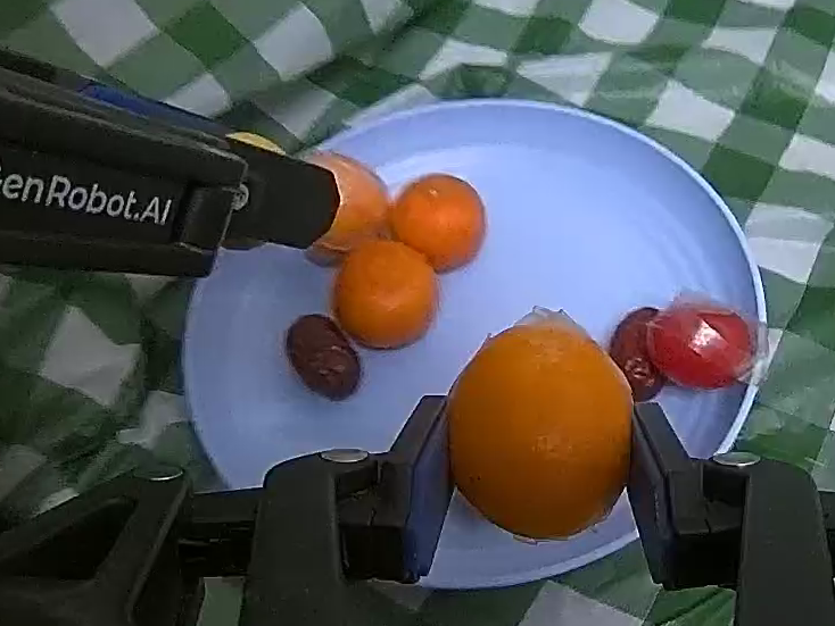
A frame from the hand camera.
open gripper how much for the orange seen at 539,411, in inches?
1.1 in.
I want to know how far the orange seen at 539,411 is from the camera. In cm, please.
12.8 cm.
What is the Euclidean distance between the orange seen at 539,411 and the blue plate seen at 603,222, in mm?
202 mm.
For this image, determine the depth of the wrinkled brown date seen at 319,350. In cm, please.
28.2 cm.
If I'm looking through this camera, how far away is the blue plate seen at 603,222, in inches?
12.8 in.
